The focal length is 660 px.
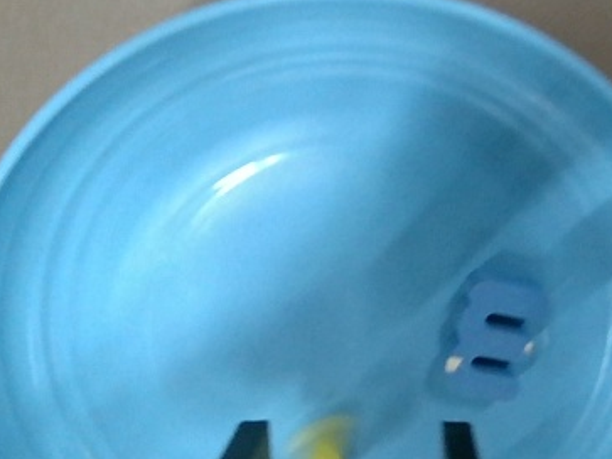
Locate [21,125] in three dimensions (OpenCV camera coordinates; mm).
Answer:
(-74, -28, 183)

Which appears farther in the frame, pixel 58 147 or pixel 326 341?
pixel 326 341

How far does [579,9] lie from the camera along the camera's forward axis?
16.5 cm

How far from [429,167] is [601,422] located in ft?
0.307

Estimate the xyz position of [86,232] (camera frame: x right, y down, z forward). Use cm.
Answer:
(-5.7, 0.0, 18.0)

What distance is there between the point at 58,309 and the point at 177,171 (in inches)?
1.99

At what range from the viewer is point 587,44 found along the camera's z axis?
0.167 m

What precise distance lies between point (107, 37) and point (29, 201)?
46mm

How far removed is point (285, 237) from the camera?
182 millimetres

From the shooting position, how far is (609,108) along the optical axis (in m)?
0.148

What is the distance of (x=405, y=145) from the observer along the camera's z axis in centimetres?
17.2

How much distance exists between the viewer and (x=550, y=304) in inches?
7.15

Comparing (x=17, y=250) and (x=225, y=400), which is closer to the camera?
(x=17, y=250)

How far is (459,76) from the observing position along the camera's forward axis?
0.158 meters

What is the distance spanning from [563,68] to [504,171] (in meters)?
0.035

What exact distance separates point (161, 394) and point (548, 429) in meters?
0.116

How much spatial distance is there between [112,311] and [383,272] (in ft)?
0.249

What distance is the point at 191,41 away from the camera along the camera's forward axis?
0.497ft

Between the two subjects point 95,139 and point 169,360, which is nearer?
point 95,139

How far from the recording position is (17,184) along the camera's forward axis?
0.164 m

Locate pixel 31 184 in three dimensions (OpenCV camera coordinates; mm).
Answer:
(-65, -11, 167)
